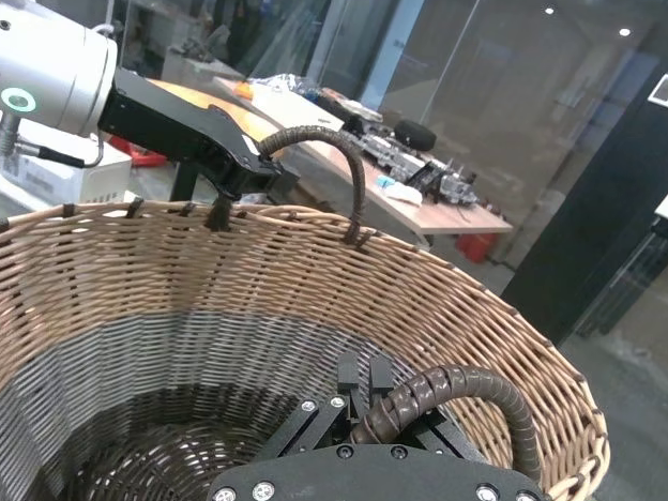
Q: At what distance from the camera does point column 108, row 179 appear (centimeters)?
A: ~185 cm
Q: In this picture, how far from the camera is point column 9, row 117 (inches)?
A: ~9 in
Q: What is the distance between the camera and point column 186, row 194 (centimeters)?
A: ~146 cm
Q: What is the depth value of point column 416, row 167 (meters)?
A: ~1.55 m
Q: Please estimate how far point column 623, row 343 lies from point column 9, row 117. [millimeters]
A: ~3418 mm
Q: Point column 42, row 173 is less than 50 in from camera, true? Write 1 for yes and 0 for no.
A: 0
